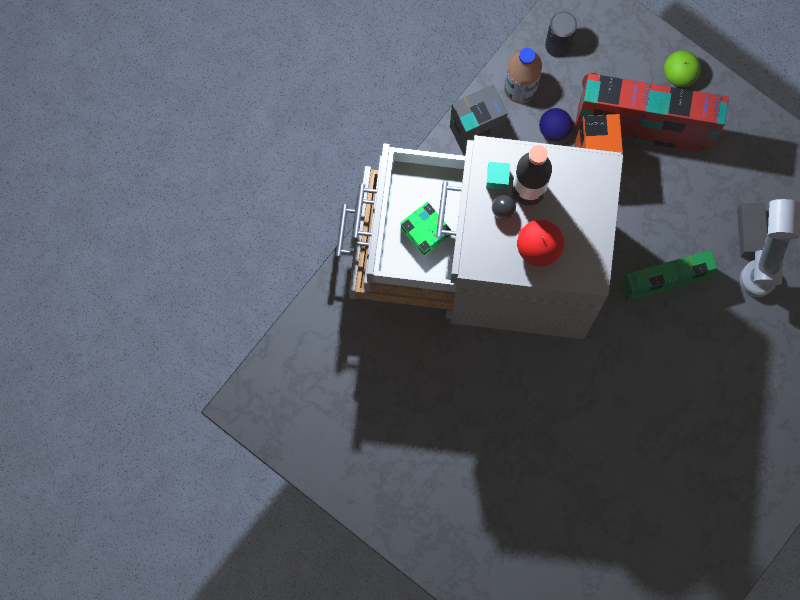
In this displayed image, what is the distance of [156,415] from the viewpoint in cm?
459.0

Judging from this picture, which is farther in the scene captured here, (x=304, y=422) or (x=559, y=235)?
(x=304, y=422)

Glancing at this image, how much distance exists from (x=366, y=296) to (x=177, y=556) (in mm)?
1214

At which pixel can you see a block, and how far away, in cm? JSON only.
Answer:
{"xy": [498, 175], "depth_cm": 328.0}

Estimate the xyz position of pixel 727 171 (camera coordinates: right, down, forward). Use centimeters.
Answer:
(65.8, -25.8, 376.9)

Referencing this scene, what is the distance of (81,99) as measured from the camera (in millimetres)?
4748

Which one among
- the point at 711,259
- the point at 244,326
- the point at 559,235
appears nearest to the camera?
the point at 559,235

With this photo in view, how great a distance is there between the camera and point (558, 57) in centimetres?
381.1

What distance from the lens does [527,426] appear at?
3.668 metres

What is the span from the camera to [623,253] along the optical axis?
3.736 m

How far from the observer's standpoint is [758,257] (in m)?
3.601

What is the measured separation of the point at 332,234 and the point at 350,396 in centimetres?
106.3

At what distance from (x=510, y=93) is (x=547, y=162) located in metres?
0.634

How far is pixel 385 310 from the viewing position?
12.182 ft

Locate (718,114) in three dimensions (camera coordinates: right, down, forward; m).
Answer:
(0.608, -0.354, 3.580)

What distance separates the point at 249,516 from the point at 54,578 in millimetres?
490

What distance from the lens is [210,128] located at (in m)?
4.733

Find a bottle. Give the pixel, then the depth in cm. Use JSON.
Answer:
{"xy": [522, 76], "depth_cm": 364.6}

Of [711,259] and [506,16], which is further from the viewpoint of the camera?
[506,16]
